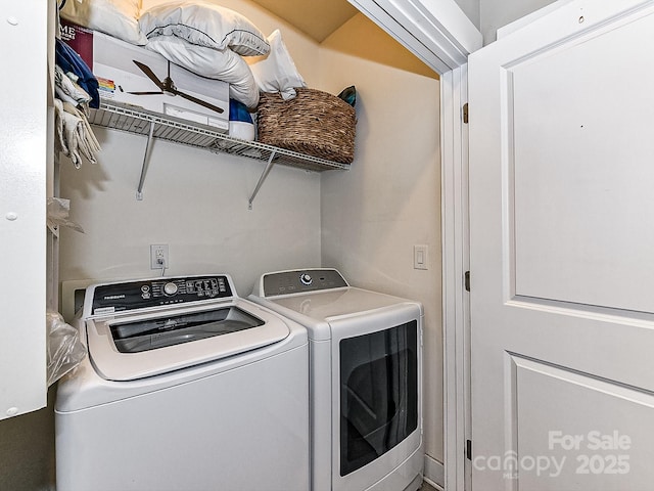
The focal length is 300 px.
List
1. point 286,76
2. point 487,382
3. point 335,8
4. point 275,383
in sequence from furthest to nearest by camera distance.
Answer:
1. point 335,8
2. point 286,76
3. point 487,382
4. point 275,383

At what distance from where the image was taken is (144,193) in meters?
1.55

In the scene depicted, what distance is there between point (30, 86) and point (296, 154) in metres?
1.27

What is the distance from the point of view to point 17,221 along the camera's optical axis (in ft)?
1.76

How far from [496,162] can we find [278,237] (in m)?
1.32

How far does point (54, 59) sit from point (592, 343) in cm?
179

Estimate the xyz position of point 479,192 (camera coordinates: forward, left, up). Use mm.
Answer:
(1286, -645, 222)

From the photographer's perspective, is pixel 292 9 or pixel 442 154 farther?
pixel 292 9

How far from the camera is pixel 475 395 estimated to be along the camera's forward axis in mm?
1320

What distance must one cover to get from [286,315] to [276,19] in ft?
6.28

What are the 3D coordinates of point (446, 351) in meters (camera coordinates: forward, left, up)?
(1.47, -0.57, -0.51)

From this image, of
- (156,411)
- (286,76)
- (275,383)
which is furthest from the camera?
(286,76)

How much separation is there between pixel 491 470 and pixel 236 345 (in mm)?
1193

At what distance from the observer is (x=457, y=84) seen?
142 cm

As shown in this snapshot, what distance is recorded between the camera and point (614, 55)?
954mm

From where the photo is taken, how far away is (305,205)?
217 cm

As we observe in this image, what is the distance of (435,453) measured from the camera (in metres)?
1.58

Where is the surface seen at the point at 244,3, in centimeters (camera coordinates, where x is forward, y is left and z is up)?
(185, 50, 147)

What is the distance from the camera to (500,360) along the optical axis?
1233 mm

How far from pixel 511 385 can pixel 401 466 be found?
656 mm

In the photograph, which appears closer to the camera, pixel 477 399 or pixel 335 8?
pixel 477 399

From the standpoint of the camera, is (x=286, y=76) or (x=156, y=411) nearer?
(x=156, y=411)

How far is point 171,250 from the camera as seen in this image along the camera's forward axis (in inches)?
63.8
